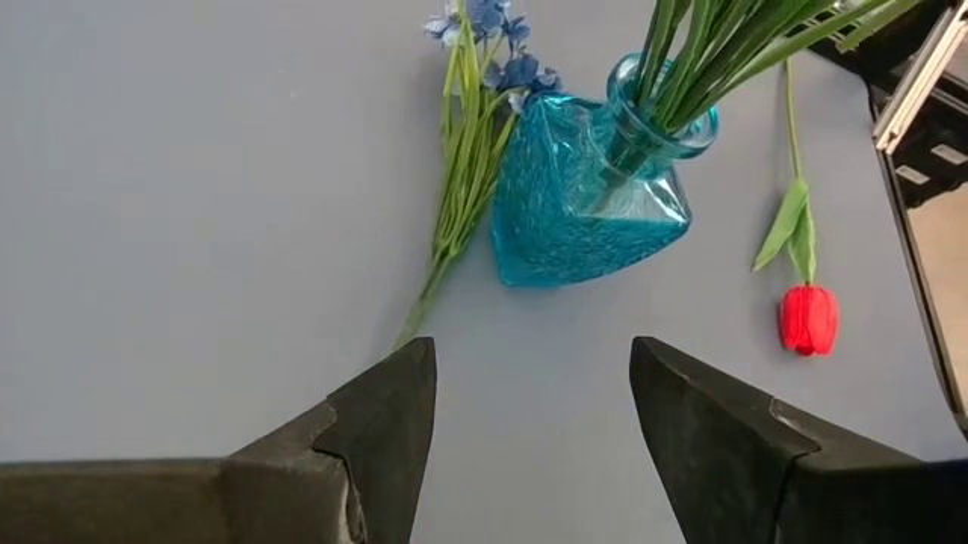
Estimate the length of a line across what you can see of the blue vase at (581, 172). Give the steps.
Actual size ~ 8.3 cm
Endpoints: (507, 150), (685, 203)
Size in the image = sqrt((685 - 507)**2 + (203 - 150)**2) = 186 px
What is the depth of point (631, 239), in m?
0.211
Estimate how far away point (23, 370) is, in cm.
18.4
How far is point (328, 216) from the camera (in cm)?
25.3
